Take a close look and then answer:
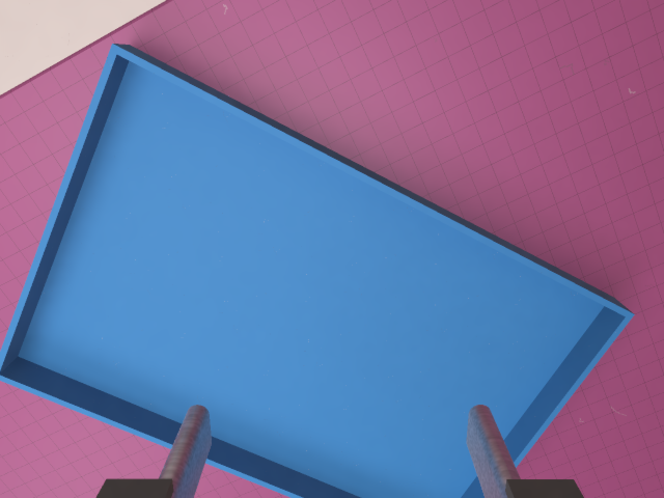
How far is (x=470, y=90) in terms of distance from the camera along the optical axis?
0.918ft

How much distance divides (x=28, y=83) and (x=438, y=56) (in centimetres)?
20.8

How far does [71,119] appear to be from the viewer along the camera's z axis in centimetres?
28.3

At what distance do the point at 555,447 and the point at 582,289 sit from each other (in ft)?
0.41

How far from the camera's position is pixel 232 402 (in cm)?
33.7

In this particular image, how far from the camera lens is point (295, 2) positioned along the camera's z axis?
0.27 metres

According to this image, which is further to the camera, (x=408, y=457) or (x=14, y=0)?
(x=14, y=0)

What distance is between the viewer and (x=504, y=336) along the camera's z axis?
0.32 m

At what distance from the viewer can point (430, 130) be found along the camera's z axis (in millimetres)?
286

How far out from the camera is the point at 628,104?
0.927ft

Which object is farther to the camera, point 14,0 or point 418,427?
point 14,0

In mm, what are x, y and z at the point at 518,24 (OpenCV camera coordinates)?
(92, -111, 269)

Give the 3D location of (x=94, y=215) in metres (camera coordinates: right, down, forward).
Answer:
(-0.129, -0.018, 0.297)

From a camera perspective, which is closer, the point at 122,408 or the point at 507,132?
the point at 507,132

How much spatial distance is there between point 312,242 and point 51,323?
0.16 metres

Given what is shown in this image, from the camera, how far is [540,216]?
30.2cm

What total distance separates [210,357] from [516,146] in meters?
0.21
